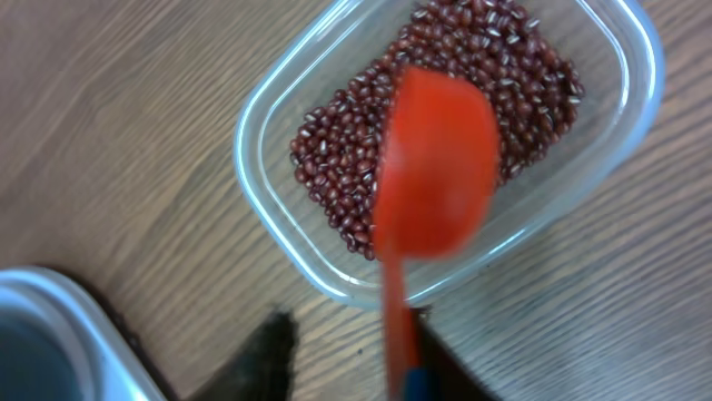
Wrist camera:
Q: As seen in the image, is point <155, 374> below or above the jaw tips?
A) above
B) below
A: B)
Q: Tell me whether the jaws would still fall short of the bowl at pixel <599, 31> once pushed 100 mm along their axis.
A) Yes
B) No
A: A)
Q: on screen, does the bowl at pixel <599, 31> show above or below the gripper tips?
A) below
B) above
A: B)
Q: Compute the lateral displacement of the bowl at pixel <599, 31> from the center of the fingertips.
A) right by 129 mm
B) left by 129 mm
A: A)
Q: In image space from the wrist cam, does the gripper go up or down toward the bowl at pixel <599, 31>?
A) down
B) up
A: B)
